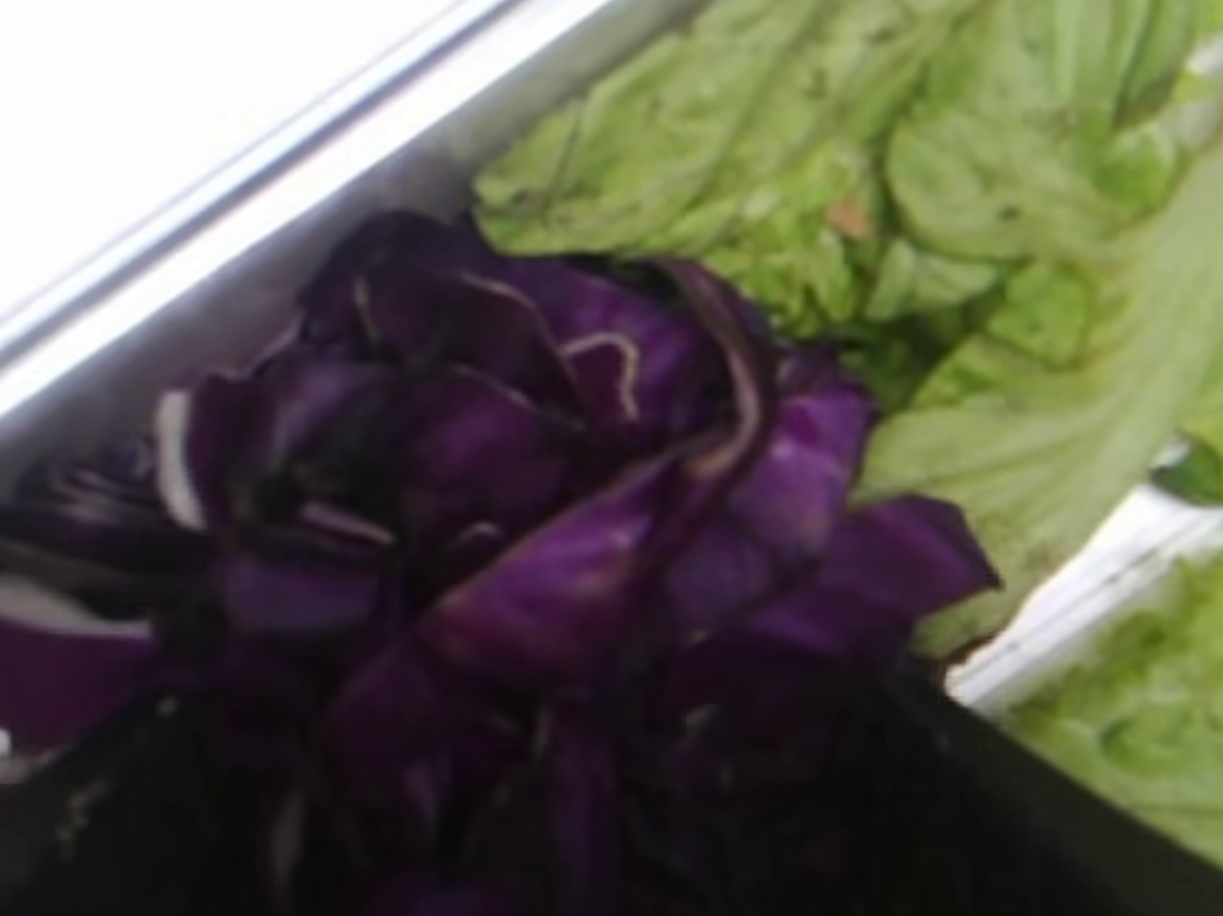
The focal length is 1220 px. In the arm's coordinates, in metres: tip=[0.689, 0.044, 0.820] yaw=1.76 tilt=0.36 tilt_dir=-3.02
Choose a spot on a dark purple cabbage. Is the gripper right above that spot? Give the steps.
Dark purple cabbage: at (527, 517)
Spot straight below the gripper: (539, 760)
Gap right in the image ≈ 0.000 m
Gap up in the image ≈ 0.025 m
Image right, in the arm's axes = (cos(yaw), sin(yaw)) = (cos(1.76), sin(1.76)) = (-0.188, 0.982)
Image up, in the arm's axes = (-sin(yaw), cos(yaw)) = (-0.982, -0.188)
Move = gap right × image right + gap up × image up = 0.000 × (-0.188, 0.982) + 0.025 × (-0.982, -0.188) = (-0.025, -0.005) m
Goal = tip + move = (0.689, 0.044) + (-0.025, -0.005) = (0.664, 0.039) m
Distance to move = √((-0.025)² + (-0.005)²) = 0.025 m
Lined up (within 0.02 m)? 0.025 ≥ 0.02, so no
